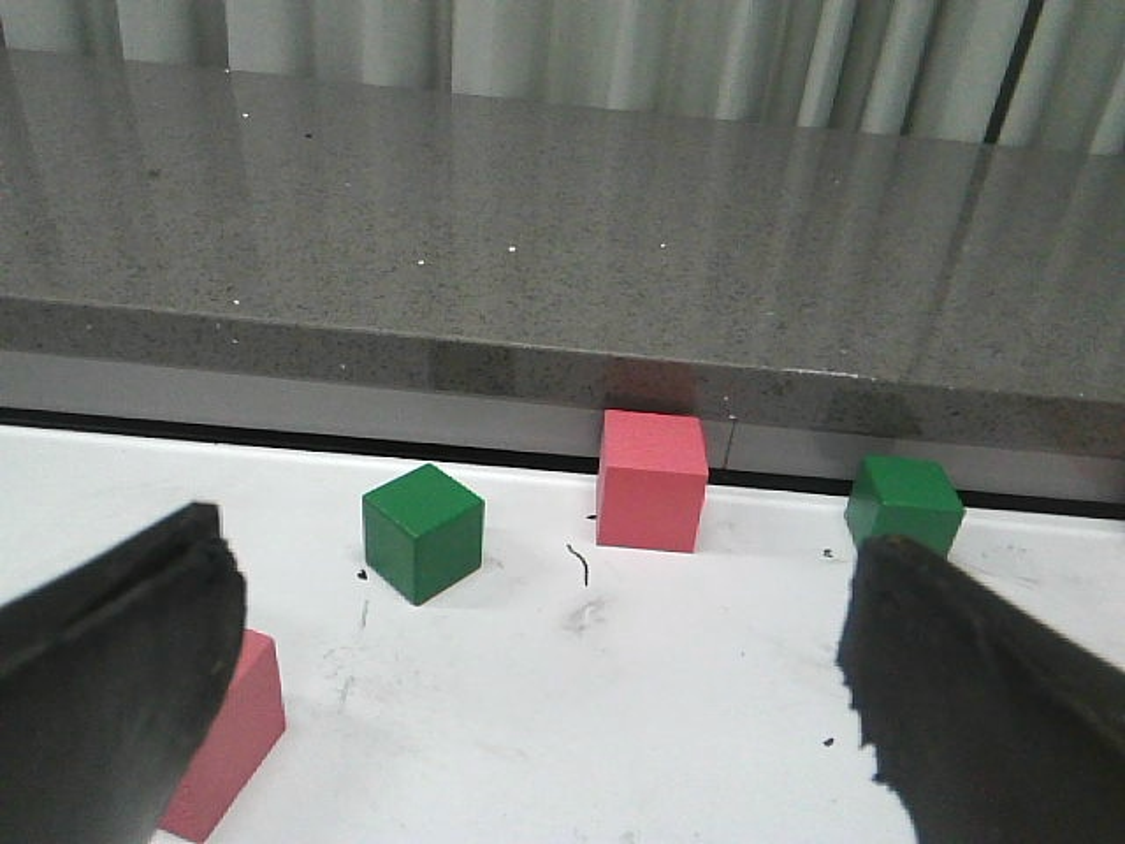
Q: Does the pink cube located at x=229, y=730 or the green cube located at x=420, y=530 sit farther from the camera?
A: green cube
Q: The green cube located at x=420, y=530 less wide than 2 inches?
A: no
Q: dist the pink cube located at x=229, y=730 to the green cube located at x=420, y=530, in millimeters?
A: 132
